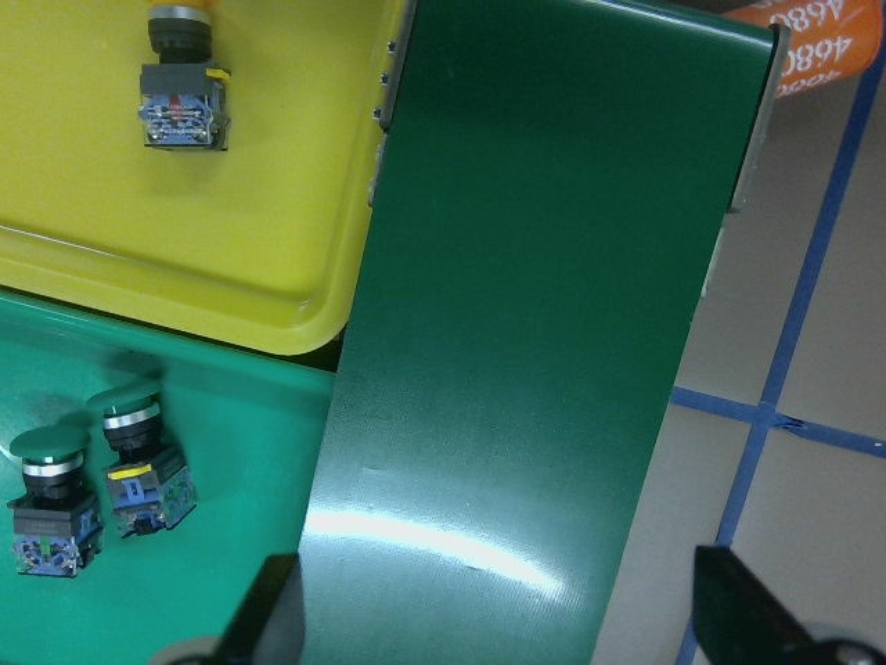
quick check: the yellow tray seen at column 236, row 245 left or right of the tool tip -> left
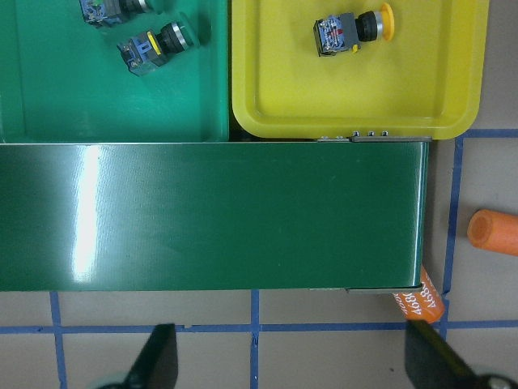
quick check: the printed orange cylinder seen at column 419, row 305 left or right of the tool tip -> right
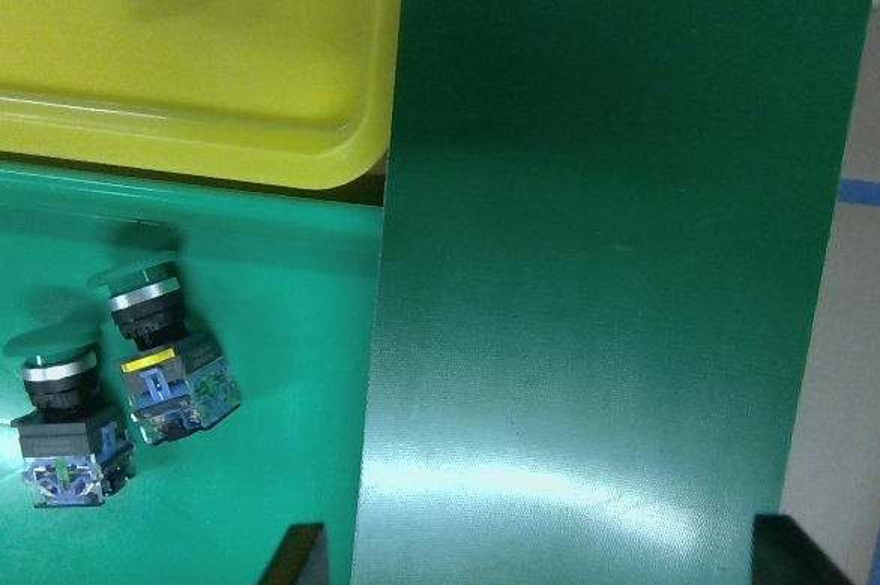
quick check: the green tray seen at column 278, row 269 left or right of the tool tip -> left
